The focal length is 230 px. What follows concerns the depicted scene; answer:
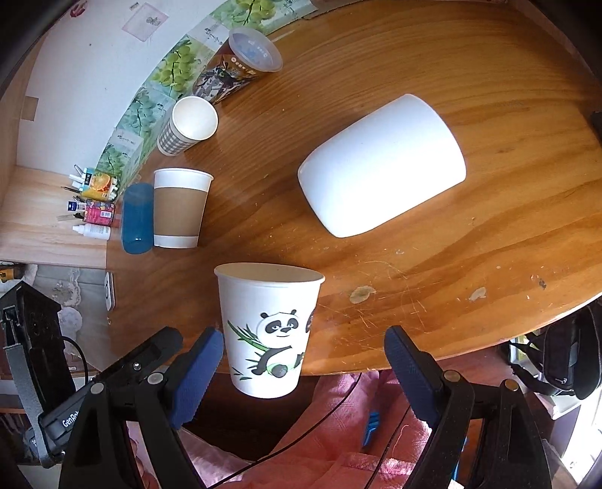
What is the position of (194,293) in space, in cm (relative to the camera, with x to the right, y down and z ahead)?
(-13.0, 3.2, 25.0)

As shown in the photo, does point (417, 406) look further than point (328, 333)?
No

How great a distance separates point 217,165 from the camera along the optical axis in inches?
9.77

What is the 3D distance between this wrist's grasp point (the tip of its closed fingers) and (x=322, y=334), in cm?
4.5

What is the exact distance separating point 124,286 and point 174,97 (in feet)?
1.448

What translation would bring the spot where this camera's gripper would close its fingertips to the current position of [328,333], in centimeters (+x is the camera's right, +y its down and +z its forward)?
(1.7, 1.4, 3.8)

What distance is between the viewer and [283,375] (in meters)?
0.141

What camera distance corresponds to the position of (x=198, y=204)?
22.2 centimetres

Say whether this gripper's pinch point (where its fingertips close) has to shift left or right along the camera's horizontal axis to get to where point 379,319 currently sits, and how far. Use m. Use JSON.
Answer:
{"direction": "right", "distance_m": 0.050}

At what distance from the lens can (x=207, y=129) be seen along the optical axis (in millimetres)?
249

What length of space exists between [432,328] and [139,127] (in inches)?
27.21

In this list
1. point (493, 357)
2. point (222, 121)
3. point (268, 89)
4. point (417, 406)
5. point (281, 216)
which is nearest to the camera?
point (417, 406)

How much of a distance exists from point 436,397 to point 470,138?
171 mm

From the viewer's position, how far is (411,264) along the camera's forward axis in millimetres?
142

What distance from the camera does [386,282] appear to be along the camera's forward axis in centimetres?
15.0

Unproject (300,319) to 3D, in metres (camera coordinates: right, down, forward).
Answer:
(-0.002, 0.031, 0.133)

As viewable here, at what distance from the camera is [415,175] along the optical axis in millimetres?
103

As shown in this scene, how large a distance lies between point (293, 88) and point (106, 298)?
0.628 meters

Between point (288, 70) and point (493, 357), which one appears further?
point (493, 357)

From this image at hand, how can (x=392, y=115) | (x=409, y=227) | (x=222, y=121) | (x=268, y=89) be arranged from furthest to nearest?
(x=222, y=121)
(x=268, y=89)
(x=409, y=227)
(x=392, y=115)

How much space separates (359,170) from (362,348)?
117 millimetres

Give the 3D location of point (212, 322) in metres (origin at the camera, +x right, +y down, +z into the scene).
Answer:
(-0.100, 0.060, 0.231)

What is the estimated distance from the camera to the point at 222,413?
3.802 feet

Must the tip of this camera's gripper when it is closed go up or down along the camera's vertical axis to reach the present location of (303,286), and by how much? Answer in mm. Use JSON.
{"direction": "up", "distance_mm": 26}

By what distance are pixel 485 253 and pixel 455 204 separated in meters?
0.039

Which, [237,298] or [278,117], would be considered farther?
[278,117]

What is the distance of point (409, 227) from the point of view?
0.474 ft
